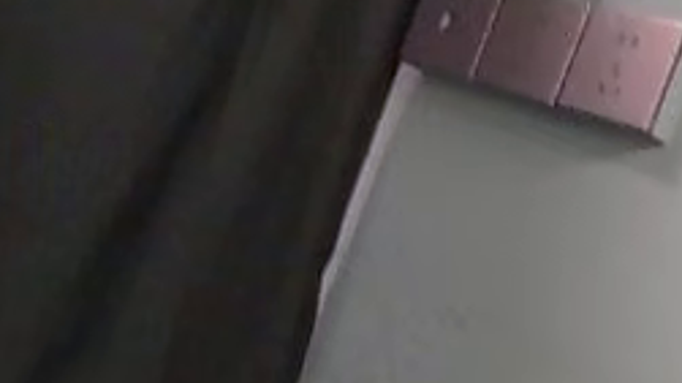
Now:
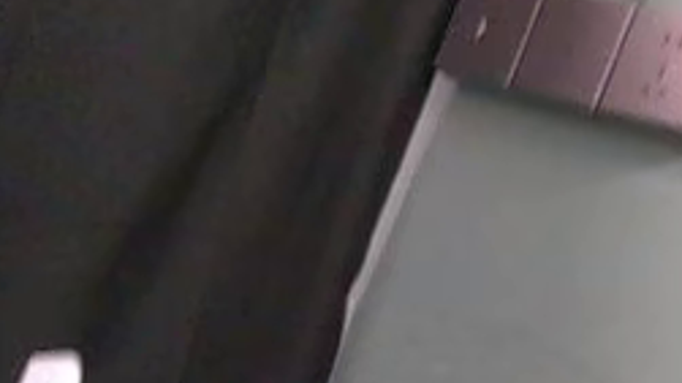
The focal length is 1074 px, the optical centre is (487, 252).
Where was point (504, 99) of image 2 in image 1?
[466, 91]
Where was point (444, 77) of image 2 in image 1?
[408, 68]
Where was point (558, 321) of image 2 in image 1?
[521, 304]
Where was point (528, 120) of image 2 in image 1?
[490, 111]
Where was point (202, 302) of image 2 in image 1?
[182, 288]
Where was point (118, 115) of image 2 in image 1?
[97, 114]
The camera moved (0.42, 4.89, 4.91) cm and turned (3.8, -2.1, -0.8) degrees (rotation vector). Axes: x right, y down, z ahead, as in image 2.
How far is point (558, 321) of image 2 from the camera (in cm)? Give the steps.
Match in image 1: (521, 304)
Lens distortion: small
With the camera's turn undone = (521, 304) rotated by (-3.8, 2.1, 0.8) degrees = (560, 377)
Shift in y = 377 − 321 = 56 px
Pixels from centre = 377 − 252 = 125 px
Depth = (focal length × move down − pixels from centre × move ahead) ÷ shift = (1074 × 4.89 − 125 × 4.91) ÷ 56 = (5251.86 − 613.75) ÷ 56 = 4638.11 ÷ 56 = 82.8 cm
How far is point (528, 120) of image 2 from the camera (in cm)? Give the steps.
Match in image 1: (490, 111)
Lens distortion: small
With the camera's turn undone = (490, 111) rotated by (-3.8, 2.1, 0.8) degrees = (531, 183)
Shift in y = 183 − 120 = 63 px
Pixels from centre = 183 − 252 = -69 px
Depth = (focal length × move down − pixels from centre × move ahead) ÷ shift = (1074 × 4.89 − (-69) × 4.91) ÷ 63 = (5251.86 − (-338.79)) ÷ 63 = 5590.65 ÷ 63 = 88.7 cm
